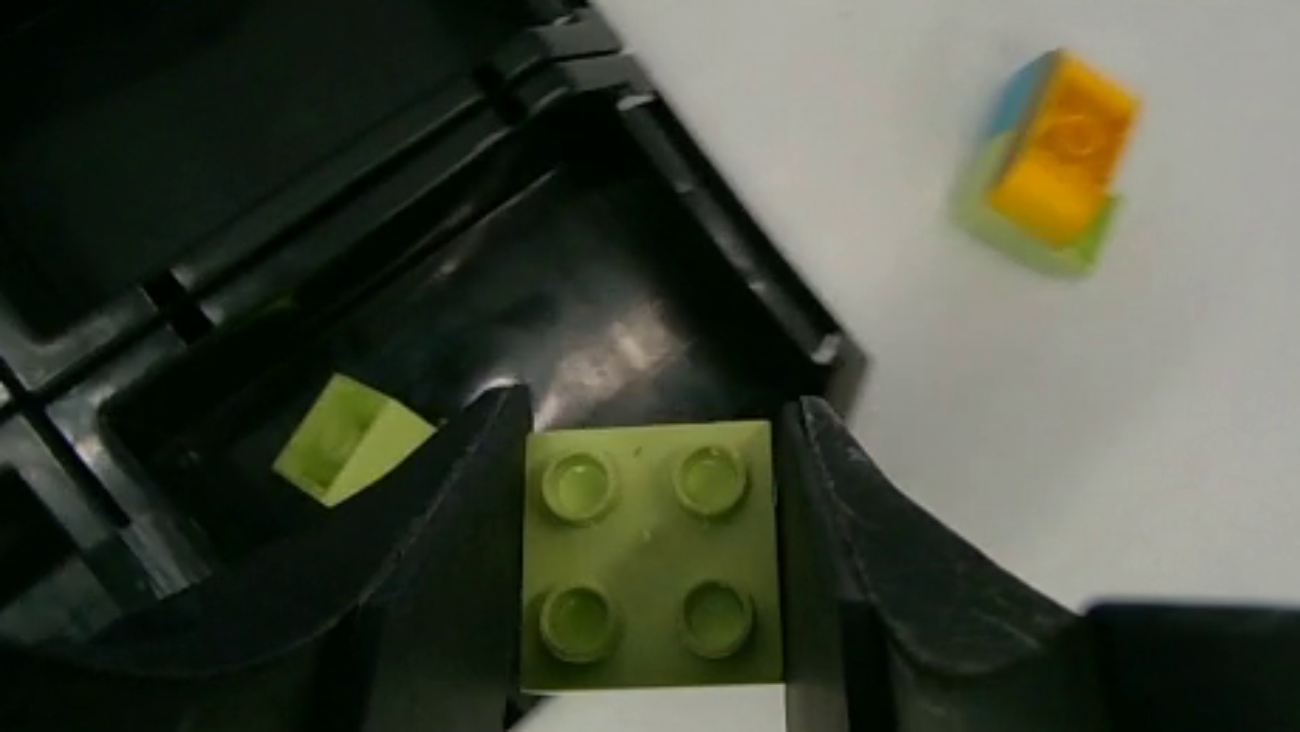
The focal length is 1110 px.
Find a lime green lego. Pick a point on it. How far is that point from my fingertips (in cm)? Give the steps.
Where the fingertips would meet: at (646, 420), depth ≈ 14.9 cm
Lime green lego: at (651, 552), depth ≈ 13.4 cm
Forward = object depth - fingertip depth = 13.4 - 14.9 = -1.5 cm
Right of the fingertips ≈ 0.1 cm
Down from the fingertips ≈ 1.4 cm
Total distance = √(forward² + right² + down²) = √((-1.5)² + 0.1² + 1.4²) = 2.1 cm
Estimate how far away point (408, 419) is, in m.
0.291
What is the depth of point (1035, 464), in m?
0.378
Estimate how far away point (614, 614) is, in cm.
13.0
